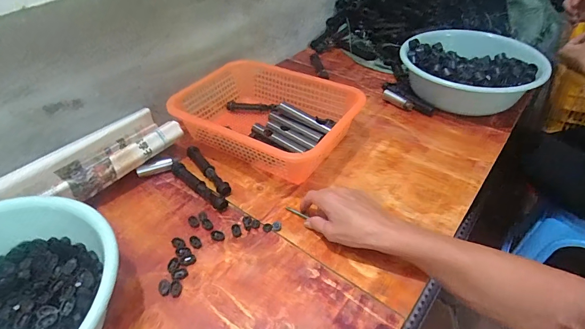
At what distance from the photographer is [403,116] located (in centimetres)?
75.5

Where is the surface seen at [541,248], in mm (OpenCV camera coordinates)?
(676, 229, 933)

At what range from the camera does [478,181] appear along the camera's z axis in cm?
60.6

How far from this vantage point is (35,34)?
20.02 inches

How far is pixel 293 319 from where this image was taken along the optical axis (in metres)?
0.434

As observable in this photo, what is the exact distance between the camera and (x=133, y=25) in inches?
23.88

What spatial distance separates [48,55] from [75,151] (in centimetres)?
17.0

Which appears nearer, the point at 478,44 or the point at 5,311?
the point at 5,311

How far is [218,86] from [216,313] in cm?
48.6

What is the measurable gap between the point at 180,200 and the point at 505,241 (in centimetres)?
113.1

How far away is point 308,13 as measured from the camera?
1.007 meters

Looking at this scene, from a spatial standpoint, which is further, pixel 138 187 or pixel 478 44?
pixel 478 44

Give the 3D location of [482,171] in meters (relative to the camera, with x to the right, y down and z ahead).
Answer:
(0.343, 0.013, 0.621)

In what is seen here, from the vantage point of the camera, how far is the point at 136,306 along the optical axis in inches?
17.72

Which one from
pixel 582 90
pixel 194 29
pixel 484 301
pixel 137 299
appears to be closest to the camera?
pixel 484 301

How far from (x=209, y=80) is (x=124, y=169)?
10.33 inches

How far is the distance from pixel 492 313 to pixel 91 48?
705 mm

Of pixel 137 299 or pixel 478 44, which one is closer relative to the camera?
pixel 137 299

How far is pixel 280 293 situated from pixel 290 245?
7.8cm

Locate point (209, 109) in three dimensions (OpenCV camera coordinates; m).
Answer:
(-0.179, -0.118, 0.744)

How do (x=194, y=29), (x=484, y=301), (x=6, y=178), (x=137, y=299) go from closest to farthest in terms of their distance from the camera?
(x=484, y=301) → (x=137, y=299) → (x=6, y=178) → (x=194, y=29)

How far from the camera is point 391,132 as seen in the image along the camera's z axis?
722 mm

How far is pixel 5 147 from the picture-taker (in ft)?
1.788
